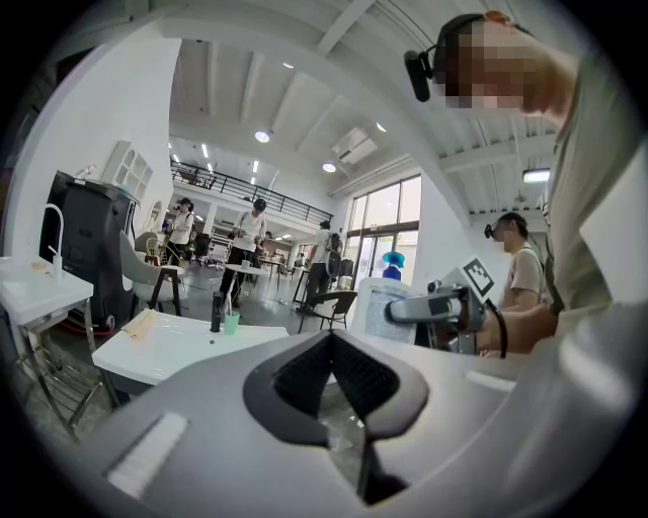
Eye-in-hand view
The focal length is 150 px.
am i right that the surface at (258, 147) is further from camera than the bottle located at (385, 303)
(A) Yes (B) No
A
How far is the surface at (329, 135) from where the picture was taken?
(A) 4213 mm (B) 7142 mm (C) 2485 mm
A
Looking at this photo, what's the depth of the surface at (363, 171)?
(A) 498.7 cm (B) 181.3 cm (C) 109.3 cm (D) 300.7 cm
A
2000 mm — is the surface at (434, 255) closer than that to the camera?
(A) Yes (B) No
B
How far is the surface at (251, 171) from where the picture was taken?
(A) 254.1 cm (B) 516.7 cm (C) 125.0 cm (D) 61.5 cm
B
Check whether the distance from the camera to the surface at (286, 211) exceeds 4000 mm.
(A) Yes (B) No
A
